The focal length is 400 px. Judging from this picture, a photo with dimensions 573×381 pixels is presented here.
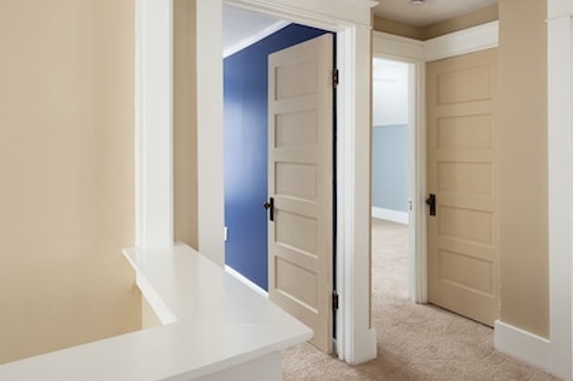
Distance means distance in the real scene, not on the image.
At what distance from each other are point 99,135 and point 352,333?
5.96ft

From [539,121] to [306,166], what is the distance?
151 centimetres

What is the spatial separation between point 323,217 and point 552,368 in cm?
161

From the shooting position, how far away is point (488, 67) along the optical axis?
9.21 ft

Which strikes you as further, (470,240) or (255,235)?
(255,235)

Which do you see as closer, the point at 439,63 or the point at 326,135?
the point at 326,135

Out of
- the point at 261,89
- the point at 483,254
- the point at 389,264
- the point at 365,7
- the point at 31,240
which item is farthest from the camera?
the point at 389,264

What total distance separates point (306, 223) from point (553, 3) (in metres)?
2.06

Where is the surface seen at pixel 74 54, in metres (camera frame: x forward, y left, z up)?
(1.64, 0.84, 0.55)

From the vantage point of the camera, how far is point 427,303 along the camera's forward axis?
3.50 metres

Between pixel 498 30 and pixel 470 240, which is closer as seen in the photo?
pixel 498 30

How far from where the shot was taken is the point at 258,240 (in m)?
3.72

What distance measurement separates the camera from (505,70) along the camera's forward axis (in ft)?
7.92

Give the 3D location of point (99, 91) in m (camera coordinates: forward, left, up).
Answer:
(1.69, 0.76, 0.42)

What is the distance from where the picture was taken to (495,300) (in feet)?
9.65

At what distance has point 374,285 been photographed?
4.04 metres

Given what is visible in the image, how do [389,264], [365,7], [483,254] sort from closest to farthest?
[365,7]
[483,254]
[389,264]

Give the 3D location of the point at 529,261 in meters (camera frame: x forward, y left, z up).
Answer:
(2.41, -1.52, -0.44)

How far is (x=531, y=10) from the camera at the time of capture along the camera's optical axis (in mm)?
2233

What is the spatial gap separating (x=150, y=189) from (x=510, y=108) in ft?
7.16

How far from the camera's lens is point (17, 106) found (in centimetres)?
157

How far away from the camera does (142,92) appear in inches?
66.6

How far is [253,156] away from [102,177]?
207 cm
